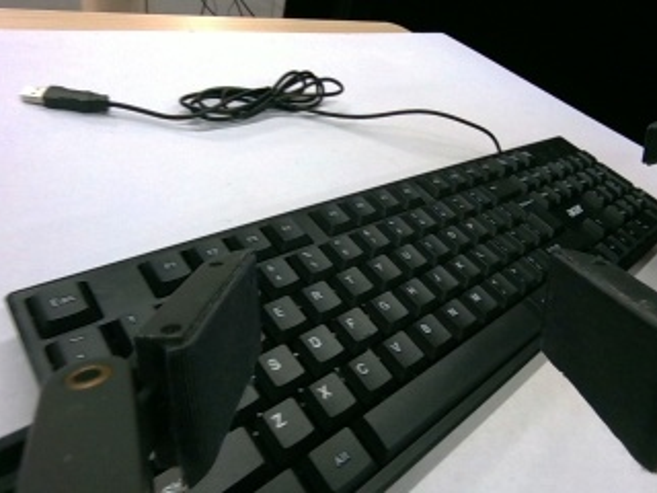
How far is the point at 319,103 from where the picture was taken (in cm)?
37.4

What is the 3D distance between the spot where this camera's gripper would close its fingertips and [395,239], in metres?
0.121

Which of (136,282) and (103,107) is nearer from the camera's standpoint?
(136,282)

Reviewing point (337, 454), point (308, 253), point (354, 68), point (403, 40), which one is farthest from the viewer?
point (403, 40)

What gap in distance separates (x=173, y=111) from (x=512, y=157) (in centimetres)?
25.3

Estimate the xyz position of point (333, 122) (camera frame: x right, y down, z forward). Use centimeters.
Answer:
(0.5, -10.0, 35.8)

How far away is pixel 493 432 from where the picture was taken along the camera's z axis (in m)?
0.183

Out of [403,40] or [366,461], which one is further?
[403,40]

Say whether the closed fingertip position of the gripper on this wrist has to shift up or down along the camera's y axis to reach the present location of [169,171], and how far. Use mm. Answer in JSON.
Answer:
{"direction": "up", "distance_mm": 50}

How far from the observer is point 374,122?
37.6cm

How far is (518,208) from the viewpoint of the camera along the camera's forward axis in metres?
0.281

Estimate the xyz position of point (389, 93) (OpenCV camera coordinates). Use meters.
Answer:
(0.061, -0.151, 0.436)

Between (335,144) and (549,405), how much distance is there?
0.734 feet

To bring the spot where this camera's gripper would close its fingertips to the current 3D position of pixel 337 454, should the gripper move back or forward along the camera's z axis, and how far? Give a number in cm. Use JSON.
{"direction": "forward", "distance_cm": 3.4}

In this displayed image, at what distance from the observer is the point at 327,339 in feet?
0.574

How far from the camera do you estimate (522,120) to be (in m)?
0.475

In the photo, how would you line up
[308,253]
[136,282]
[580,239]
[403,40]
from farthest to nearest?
[403,40], [580,239], [308,253], [136,282]

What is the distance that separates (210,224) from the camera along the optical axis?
0.239 meters

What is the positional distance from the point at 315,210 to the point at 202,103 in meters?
0.136

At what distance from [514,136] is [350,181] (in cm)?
22.7

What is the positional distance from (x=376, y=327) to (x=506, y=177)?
7.44 inches

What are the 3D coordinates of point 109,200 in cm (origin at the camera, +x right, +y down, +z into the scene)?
(-11.1, -2.4, 23.6)

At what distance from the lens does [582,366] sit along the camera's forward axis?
8.4 centimetres

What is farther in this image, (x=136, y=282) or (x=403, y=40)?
(x=403, y=40)

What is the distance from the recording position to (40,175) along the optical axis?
238 millimetres

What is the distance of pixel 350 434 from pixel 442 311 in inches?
2.97

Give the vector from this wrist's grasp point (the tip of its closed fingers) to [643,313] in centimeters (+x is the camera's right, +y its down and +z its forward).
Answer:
(3.2, 0.5, -4.2)
